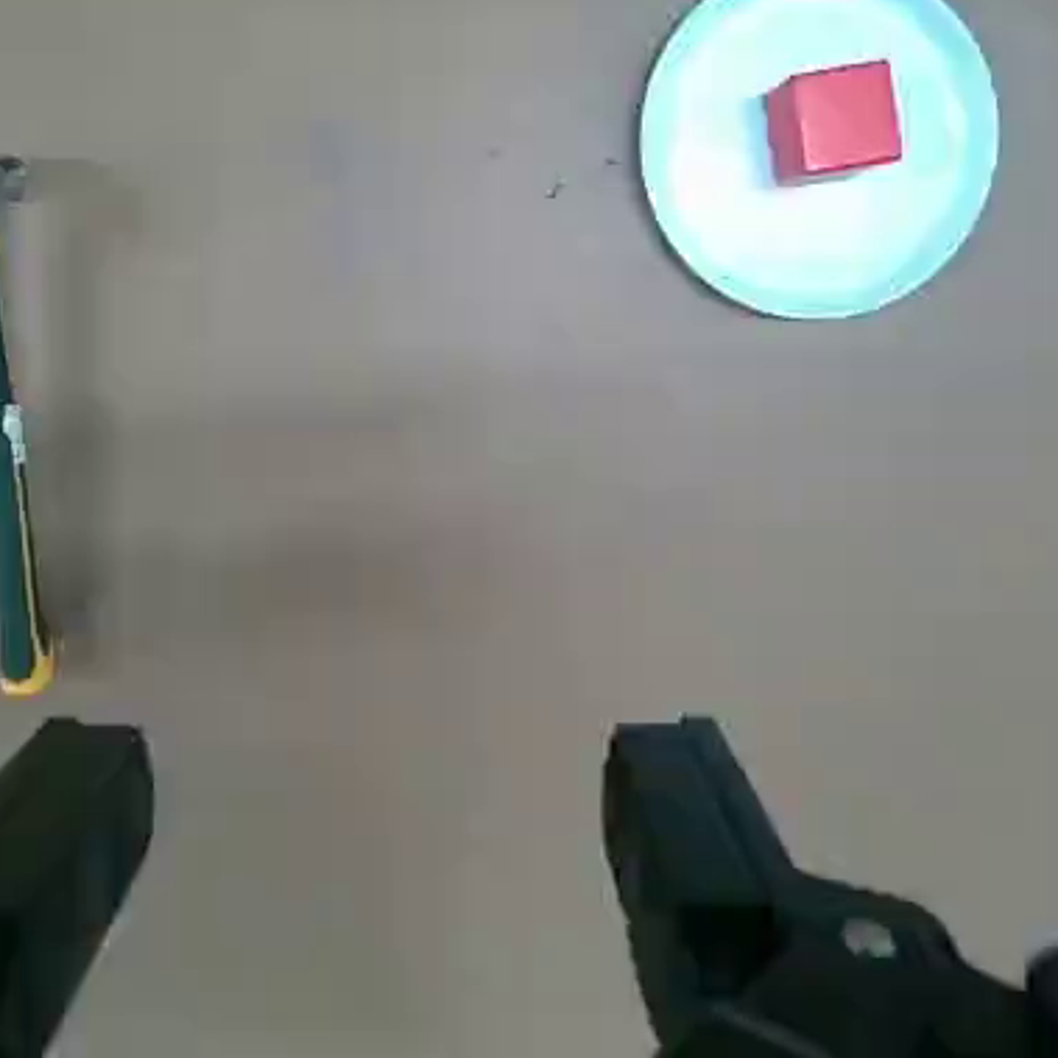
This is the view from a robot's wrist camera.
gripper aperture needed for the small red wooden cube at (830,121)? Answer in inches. 2.3 inches
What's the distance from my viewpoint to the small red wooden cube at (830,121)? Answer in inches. 20.5 inches
